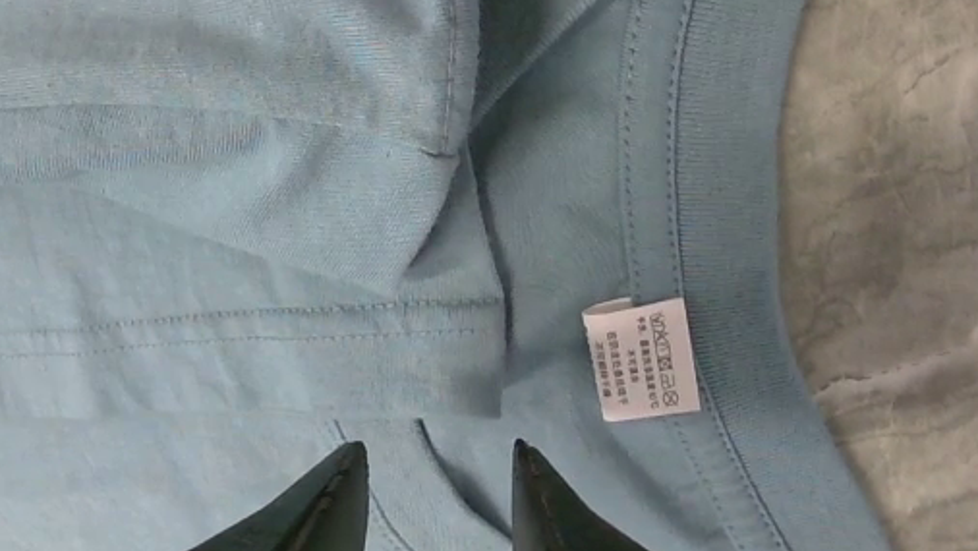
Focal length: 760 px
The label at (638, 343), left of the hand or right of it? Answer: right
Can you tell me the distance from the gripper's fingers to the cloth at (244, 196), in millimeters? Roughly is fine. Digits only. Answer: 64
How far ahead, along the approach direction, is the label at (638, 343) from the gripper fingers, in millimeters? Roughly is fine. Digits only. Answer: 25
